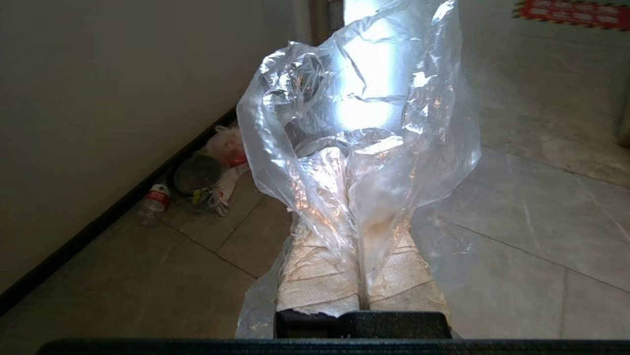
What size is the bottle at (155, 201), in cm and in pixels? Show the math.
Physical size ≈ 14.7 cm
Edge pixels: (144, 225), (165, 181)
Size in pixels = √((165 − 144)² + (225 − 181)²) = 49 px
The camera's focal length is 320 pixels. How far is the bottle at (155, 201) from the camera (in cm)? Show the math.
Depth = focal length × physical size / size in pixels = 320 × 14.7 / 49 = 96.0 cm
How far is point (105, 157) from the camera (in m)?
0.909
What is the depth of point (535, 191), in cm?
95.3
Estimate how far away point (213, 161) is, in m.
1.031
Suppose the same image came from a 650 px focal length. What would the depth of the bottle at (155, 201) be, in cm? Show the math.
Depth = focal length × physical size / size in pixels = 650 × 14.7 / 49 = 195.0 cm
